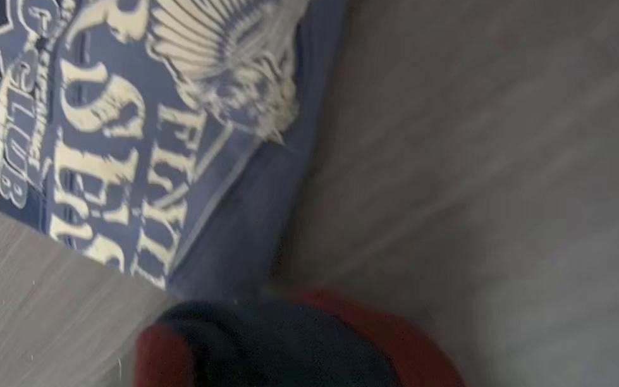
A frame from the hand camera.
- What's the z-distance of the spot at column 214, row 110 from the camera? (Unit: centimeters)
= 14.0
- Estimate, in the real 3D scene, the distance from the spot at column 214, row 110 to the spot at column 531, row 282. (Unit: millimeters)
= 100
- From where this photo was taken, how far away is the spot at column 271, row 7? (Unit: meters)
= 0.127
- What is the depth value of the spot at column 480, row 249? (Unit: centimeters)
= 14.3
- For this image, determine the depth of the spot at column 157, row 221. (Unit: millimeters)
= 155
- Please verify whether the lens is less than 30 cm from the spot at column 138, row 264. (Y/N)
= Y
